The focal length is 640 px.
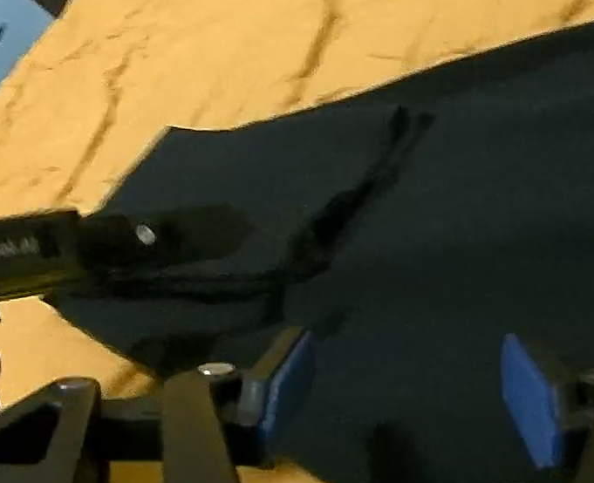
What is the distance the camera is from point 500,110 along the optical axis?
265 millimetres

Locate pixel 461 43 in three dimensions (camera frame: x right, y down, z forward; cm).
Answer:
(9.8, -12.1, 37.2)

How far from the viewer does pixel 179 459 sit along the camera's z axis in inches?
3.05

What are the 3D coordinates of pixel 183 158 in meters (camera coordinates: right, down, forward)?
(-0.080, -0.057, 0.449)

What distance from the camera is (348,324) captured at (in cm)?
24.8

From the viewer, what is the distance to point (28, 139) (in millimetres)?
892

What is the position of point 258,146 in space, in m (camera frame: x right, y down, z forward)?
(-0.024, -0.057, 0.391)

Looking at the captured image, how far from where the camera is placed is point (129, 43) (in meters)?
0.868

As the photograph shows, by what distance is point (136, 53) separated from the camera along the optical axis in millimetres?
834

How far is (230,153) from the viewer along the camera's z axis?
1.337 feet

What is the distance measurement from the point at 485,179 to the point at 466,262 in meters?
0.040

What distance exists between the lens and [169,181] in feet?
1.441

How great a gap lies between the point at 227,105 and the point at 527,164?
1.143 feet

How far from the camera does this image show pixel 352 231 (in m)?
0.284

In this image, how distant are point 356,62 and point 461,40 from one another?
0.093 meters
